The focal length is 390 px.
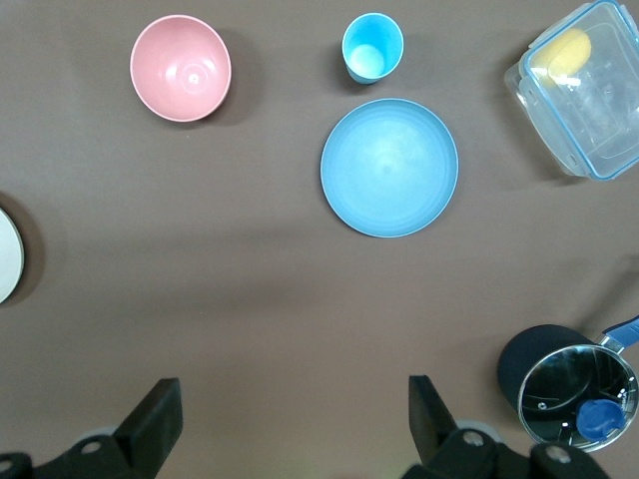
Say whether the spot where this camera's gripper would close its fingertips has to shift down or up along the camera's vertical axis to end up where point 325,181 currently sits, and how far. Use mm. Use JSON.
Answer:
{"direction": "up", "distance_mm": 150}

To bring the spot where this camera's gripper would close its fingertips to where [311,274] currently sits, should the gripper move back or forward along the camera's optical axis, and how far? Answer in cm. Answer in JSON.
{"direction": "forward", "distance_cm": 45.0}

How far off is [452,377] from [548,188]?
0.338m

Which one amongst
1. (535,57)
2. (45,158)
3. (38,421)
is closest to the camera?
(535,57)

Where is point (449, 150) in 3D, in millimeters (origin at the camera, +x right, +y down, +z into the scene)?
(189, -135, 572)

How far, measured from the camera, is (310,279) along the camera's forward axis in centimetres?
61.5

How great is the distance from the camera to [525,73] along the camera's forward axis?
50.3 centimetres

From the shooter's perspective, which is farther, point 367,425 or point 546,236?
point 367,425

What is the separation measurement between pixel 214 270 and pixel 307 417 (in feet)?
0.968

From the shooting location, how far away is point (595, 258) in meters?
0.599

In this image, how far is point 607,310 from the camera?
24.13 inches

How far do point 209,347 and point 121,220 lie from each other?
0.249 metres

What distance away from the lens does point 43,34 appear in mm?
564

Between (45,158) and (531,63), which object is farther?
(45,158)

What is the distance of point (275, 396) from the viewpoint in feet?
2.130

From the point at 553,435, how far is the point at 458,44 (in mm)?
592

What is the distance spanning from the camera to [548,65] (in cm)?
50.5

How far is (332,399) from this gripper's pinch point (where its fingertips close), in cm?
52.8

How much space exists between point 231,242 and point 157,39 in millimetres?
303

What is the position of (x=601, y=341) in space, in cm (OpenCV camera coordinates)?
(40.8, 14.7, 55.9)

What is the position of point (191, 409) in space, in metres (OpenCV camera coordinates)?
(-0.224, 0.288, 0.656)

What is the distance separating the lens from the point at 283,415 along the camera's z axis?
2.150 feet

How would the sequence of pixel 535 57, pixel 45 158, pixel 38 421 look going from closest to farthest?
pixel 535 57 < pixel 45 158 < pixel 38 421

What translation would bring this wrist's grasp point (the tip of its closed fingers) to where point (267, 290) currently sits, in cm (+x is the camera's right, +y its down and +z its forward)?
(-7.7, 2.0, 45.6)

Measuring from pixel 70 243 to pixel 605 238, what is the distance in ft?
2.766

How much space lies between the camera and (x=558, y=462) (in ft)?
0.300
